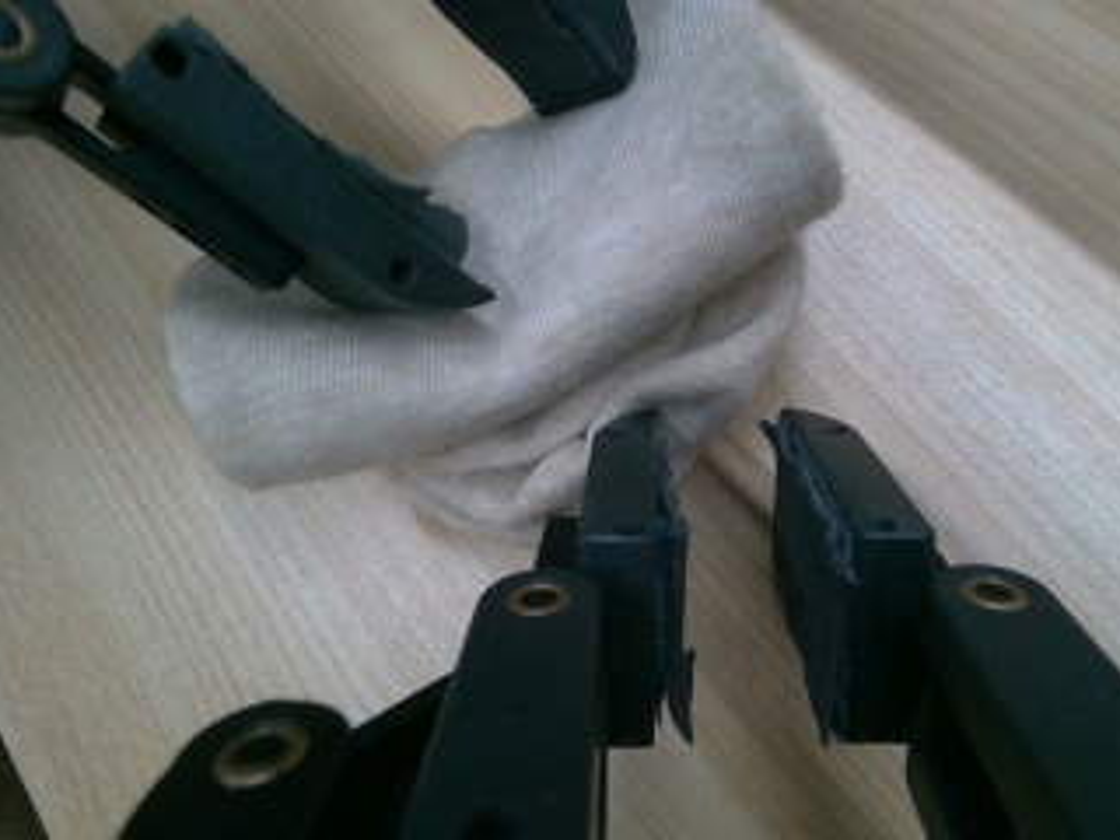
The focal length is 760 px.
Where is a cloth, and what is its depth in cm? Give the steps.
Position in the image: (635, 201)
Opposite edges: (245, 482), (824, 135)
Span in pixels = √((824 - 245)² + (482 - 135)²) = 675 px
Physical span ≈ 8.3 cm
Depth = focal length × physical span / span in pixels = 760 × 8.3 / 675 = 9.3 cm
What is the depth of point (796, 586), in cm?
8.5
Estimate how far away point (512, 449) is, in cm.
9.3
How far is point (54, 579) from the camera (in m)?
0.124
